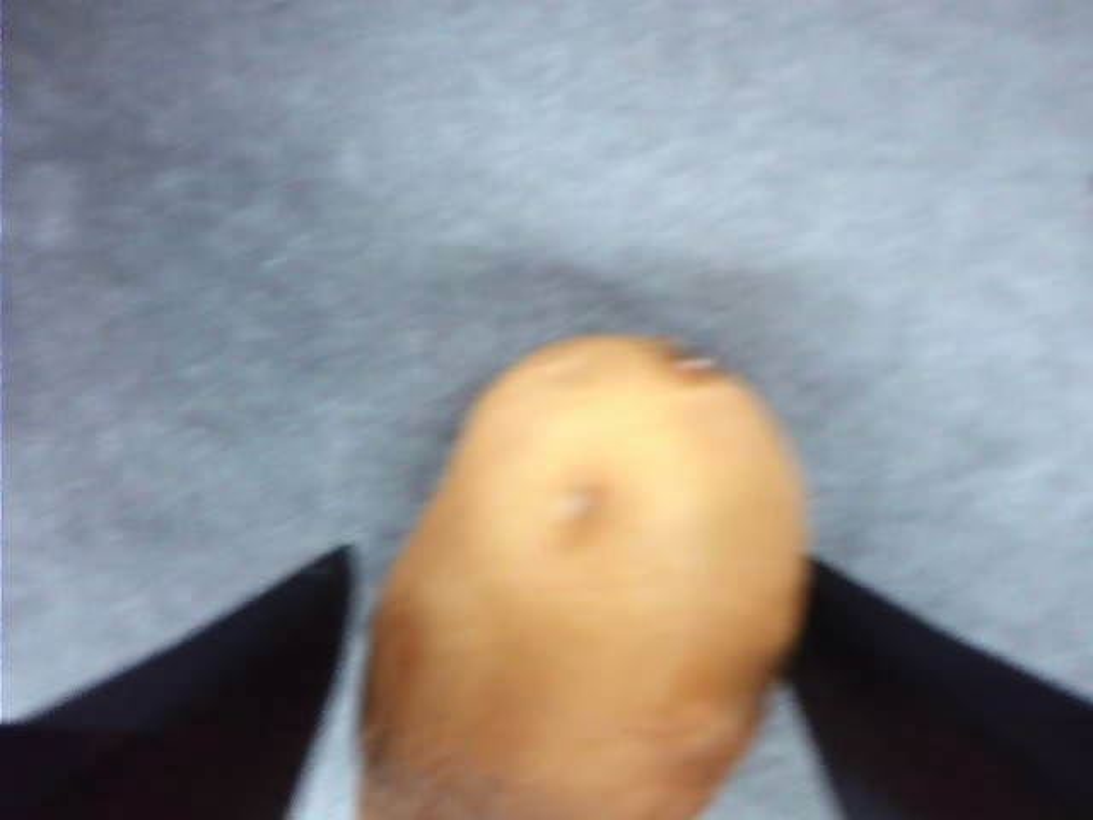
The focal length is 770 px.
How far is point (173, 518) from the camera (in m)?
0.175
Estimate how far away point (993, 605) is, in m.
0.154
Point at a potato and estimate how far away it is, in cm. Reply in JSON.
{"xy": [590, 600], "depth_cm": 8.9}
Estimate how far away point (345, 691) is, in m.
0.189
